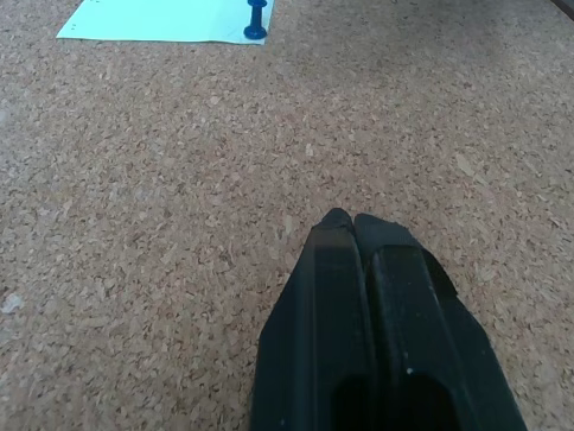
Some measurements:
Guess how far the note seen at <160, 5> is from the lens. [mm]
181 millimeters
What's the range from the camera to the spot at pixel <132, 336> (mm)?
97 millimeters
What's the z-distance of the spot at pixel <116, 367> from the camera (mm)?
93 millimeters
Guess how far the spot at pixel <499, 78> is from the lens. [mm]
142 millimeters
